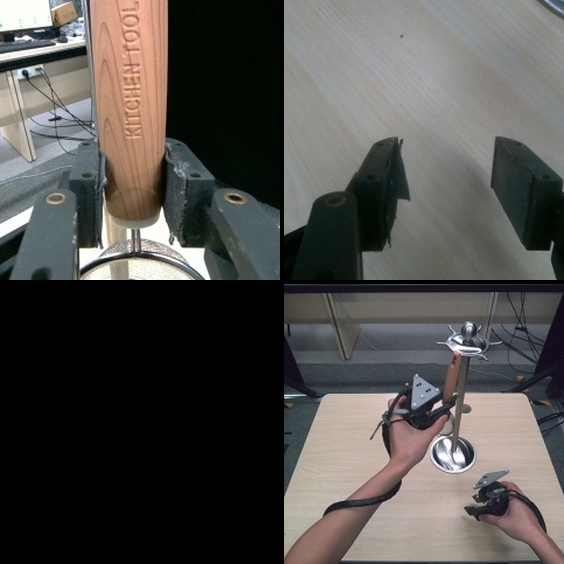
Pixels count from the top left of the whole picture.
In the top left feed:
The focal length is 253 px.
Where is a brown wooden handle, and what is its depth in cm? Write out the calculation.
Pixel: (131, 110)
Edges: (97, 113), (166, 113)
Size in pixels = 166 - 97 = 69 px
Physical size: about 2.5 cm
Distance from the camera = focal length * physical size / size in pixels = 253 * 2.5 / 69 = 9.2 cm
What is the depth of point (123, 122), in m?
0.089
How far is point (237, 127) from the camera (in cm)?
55.4
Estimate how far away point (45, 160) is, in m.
1.845
